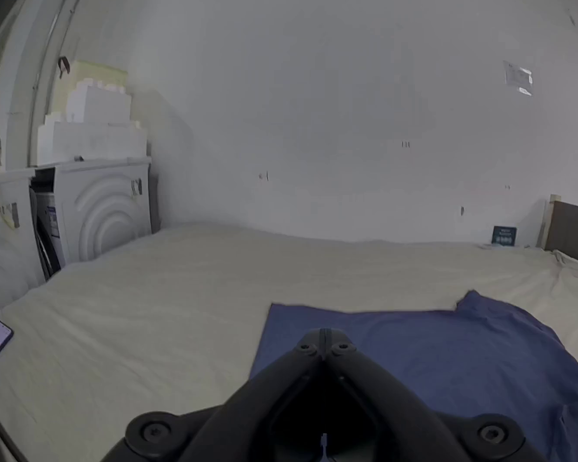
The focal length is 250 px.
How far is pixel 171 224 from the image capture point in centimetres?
131.0

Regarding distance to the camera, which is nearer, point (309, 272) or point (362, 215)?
point (309, 272)

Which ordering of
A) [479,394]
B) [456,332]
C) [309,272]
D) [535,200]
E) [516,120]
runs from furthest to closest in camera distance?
[535,200], [516,120], [309,272], [456,332], [479,394]

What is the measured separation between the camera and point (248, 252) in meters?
0.873

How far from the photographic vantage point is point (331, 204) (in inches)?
43.85

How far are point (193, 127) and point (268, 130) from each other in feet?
1.334

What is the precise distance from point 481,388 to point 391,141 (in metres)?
1.003

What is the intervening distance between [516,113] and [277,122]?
1.266 metres

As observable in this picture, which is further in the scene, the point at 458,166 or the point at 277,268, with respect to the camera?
the point at 458,166

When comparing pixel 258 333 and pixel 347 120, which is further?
pixel 347 120

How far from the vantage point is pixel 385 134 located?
987mm

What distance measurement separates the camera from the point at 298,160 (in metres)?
1.091

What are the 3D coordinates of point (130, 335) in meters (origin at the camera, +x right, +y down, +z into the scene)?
(-0.317, 0.202, 0.398)

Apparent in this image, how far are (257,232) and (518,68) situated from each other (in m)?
1.676

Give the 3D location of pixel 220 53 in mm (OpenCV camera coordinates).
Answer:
(-380, -888, 1014)

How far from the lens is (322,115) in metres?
1.016

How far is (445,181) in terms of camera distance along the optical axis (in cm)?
98.5

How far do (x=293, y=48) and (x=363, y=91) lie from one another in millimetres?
392

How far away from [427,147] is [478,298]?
76.9 centimetres

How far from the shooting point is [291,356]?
0.282ft

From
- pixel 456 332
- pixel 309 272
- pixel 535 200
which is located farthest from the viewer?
pixel 535 200

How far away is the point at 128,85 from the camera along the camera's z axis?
3.758ft

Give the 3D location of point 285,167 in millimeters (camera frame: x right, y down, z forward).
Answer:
(-21, -291, 1109)
